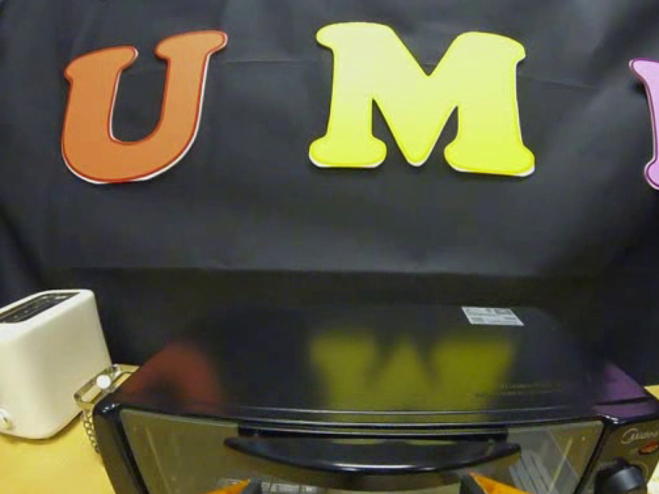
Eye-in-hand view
If you measured from the camera, would point (497,430) or point (185,91) be closer?
[A] point (185,91)
[B] point (497,430)
=> B
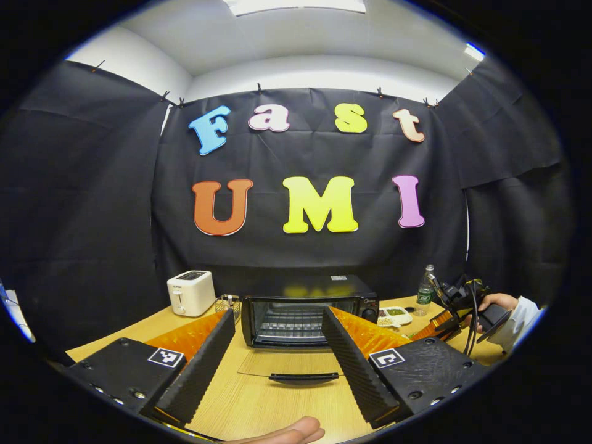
If you measured from the camera, would point (183,234) or point (311,280) be closer?
[A] point (311,280)
[B] point (183,234)
=> A
